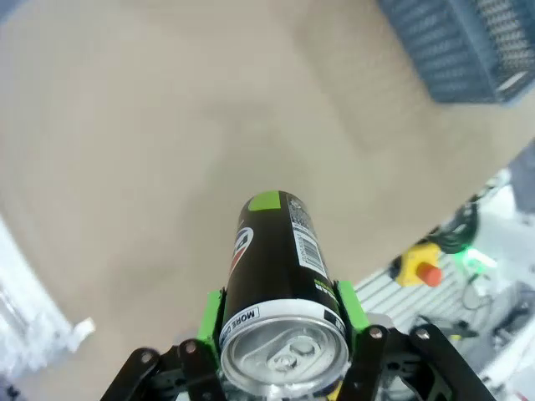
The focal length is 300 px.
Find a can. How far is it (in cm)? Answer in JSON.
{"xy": [282, 344], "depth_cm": 10.9}
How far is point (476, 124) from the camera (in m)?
0.390
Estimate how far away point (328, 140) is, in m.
0.353
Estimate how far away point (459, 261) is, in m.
0.596
